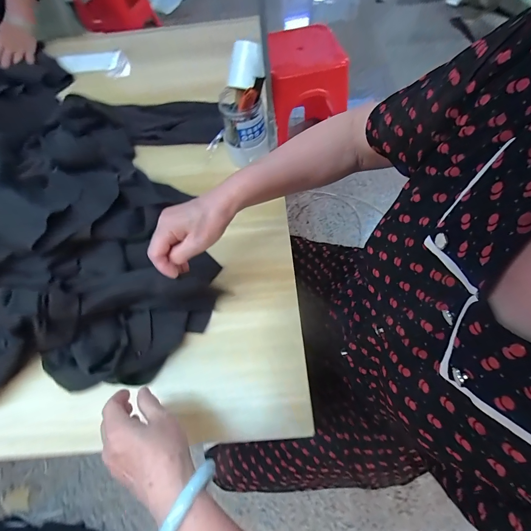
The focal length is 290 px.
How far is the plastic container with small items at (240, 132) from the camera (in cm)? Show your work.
Edges: (231, 87), (242, 168)
Actual size ≈ 14.2 cm
Size in the image = √((242 - 231)² + (168 - 87)²) = 82 px
Depth = focal length · actual size / size in the image = 290 · 14.2 / 82 = 50.2 cm
